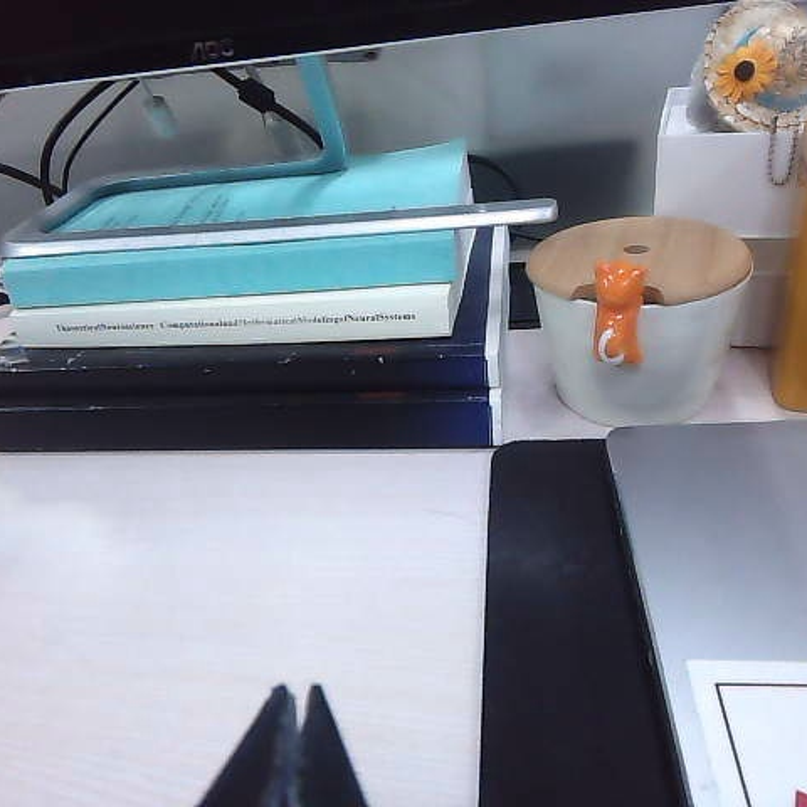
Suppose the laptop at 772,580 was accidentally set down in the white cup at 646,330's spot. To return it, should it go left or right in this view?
right
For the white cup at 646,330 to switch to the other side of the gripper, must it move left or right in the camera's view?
left
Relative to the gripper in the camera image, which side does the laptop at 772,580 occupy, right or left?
right
